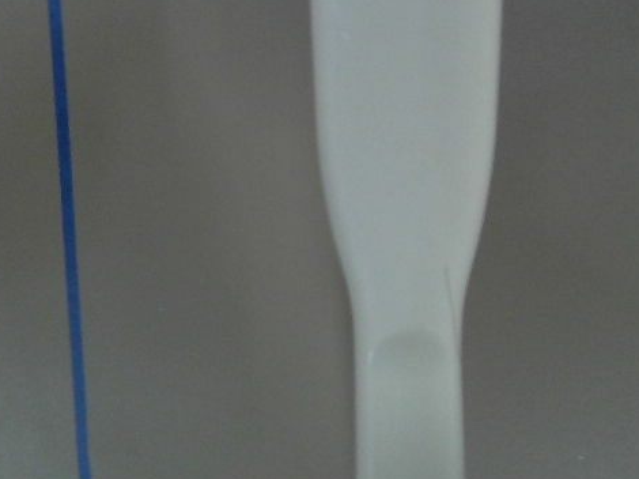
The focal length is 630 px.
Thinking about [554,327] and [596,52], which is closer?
[596,52]

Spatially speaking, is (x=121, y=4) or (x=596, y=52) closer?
(x=596, y=52)

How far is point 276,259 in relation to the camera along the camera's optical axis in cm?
40.1

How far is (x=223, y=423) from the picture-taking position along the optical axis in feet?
1.431

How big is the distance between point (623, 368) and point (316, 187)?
0.676 ft

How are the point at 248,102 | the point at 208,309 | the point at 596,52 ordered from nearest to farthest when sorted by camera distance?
the point at 596,52, the point at 248,102, the point at 208,309

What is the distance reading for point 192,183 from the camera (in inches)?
16.08

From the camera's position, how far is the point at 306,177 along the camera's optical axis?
0.385m

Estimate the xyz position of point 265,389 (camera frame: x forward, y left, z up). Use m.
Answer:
(0.421, 0.035, -0.099)

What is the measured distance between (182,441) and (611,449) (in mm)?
278

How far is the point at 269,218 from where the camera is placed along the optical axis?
0.397 metres

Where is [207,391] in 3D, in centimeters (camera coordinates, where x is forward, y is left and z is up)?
(43.5, 7.5, -10.2)

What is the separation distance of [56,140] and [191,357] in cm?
17.2

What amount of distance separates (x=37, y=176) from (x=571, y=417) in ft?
1.247

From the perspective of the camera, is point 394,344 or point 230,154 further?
point 230,154

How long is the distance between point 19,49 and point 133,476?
0.308 metres

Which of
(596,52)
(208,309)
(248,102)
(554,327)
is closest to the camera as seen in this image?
(596,52)

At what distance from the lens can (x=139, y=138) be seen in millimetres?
414

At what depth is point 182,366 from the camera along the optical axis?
437 millimetres

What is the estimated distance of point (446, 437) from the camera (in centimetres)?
12.1

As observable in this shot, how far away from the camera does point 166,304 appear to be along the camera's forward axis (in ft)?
1.415

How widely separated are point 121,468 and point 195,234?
187 mm

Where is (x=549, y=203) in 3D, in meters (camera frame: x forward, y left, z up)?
(0.346, -0.129, 0.020)
